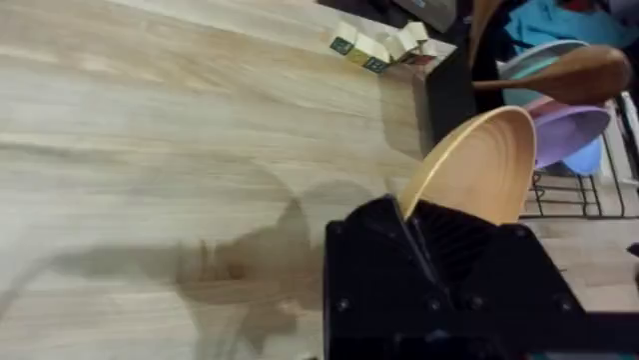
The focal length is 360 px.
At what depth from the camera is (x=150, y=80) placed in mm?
428

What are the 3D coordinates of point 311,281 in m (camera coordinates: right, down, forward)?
(-0.007, 0.120, 0.447)

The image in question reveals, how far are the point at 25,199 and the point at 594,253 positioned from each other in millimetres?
900

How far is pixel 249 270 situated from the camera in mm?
419

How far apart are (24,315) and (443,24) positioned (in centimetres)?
207.8

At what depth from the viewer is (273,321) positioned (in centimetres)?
41.6

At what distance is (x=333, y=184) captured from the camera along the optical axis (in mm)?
497

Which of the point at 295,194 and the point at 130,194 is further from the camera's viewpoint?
the point at 295,194

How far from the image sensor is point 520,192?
0.829 ft

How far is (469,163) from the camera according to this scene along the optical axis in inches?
9.07

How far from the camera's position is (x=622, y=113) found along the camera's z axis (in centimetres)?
78.5

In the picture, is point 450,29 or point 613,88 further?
point 450,29

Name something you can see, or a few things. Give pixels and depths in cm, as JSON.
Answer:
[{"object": "lilac plate", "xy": [569, 130], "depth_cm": 58.7}]

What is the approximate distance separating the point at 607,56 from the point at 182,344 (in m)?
0.54

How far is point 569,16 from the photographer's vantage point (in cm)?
175.0

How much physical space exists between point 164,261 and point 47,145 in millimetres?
165

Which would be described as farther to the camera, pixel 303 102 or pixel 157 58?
pixel 303 102

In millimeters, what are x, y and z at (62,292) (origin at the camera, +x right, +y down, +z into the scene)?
(-239, 102, 342)
